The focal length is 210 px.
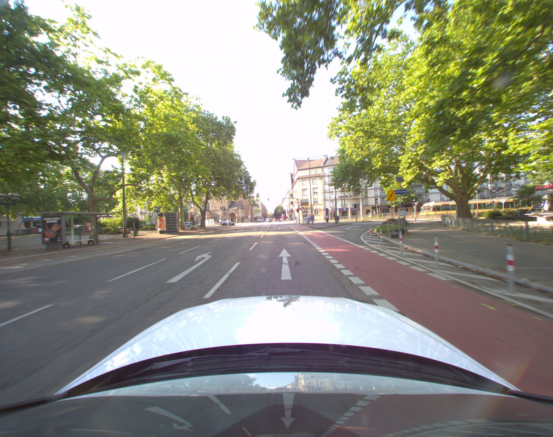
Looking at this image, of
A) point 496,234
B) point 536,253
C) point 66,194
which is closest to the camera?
point 536,253

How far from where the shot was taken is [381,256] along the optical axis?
295 inches

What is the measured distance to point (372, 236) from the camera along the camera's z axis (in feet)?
46.7

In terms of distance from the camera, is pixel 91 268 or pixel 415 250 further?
pixel 415 250

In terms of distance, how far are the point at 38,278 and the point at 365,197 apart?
74106 millimetres

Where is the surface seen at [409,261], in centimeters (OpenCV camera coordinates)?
(418, 141, 669)

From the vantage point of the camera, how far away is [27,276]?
6.37 m

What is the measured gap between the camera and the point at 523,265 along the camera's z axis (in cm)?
548

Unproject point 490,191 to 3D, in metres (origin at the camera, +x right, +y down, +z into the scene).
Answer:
(59.05, -7.24, 58.18)

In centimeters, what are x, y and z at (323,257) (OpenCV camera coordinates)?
(160, 147, 772)

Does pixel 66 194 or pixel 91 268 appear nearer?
pixel 91 268

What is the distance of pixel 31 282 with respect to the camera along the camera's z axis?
5.58 m

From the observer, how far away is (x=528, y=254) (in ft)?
21.2

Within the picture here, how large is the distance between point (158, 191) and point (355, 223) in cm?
3150

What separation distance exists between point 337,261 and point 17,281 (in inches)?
368

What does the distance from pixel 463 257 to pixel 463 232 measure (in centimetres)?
832

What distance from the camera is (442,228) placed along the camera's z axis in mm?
17146

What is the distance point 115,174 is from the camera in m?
20.5

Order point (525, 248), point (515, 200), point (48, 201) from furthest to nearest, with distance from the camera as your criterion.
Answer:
point (48, 201) → point (515, 200) → point (525, 248)

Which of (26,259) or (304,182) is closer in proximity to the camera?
(26,259)

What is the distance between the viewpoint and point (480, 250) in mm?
7481

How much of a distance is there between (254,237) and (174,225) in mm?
16945

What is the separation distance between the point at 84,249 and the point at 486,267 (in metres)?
19.6
